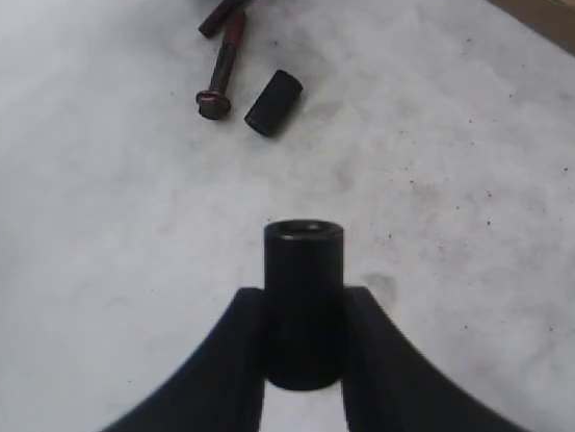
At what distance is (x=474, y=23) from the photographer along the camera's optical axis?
0.267 meters

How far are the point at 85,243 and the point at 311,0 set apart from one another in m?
0.197

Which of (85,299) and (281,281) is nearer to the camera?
(281,281)

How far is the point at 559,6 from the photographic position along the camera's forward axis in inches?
8.88

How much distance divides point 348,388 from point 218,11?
0.272 metres

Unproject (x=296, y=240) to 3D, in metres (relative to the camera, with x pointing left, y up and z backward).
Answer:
(-0.002, -0.005, -0.108)

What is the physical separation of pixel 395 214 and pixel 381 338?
163mm

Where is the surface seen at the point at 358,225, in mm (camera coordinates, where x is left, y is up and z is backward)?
(-35, -5, -254)

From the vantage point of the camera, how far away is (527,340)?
0.713ft

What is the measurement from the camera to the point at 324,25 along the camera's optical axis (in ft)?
0.974

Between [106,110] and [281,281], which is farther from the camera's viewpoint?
[106,110]

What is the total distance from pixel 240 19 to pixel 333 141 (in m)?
0.105

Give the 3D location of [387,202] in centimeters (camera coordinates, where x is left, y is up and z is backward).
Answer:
(-5.0, 0.7, -25.3)

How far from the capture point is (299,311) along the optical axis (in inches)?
4.30

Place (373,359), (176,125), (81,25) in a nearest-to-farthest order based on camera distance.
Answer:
(373,359) → (176,125) → (81,25)

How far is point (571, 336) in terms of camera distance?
0.213 m

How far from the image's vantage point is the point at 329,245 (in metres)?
0.109

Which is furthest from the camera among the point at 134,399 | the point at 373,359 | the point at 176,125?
the point at 176,125

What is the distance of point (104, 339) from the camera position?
27.9 centimetres

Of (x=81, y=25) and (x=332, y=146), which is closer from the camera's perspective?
(x=332, y=146)

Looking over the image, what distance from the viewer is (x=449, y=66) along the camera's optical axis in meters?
0.264

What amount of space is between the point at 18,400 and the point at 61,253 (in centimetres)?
8.0

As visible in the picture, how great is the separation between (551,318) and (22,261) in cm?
28.5
